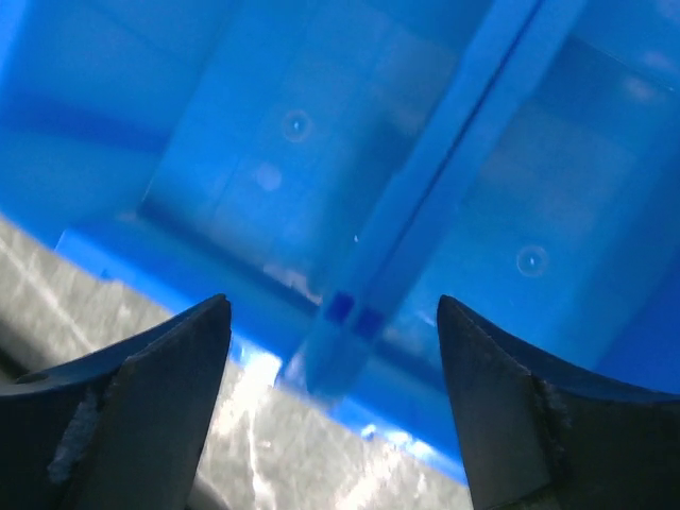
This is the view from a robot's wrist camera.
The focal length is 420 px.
From the lens, the surface at (172,368) is about 9.9 cm away.
The surface at (199,130) appears at a camera distance of 24.3 cm.
The surface at (339,333) appears at a camera distance of 13.8 cm.
